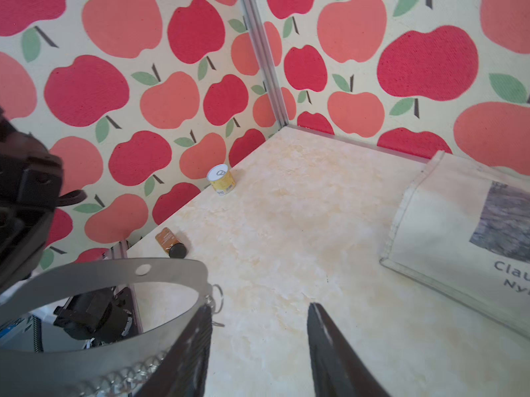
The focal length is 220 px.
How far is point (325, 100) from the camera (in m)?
0.714
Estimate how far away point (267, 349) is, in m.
0.374
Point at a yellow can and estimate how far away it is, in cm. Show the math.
Position in the image: (219, 177)
Edge pixels: (213, 167), (230, 191)
Size in the image = sqrt((230 - 213)^2 + (191 - 167)^2) = 29 px
Physical size ≈ 9.3 cm
Distance = focal length * physical size / size in the image = 220 * 9.3 / 29 = 70.6 cm
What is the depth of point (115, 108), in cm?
62.1
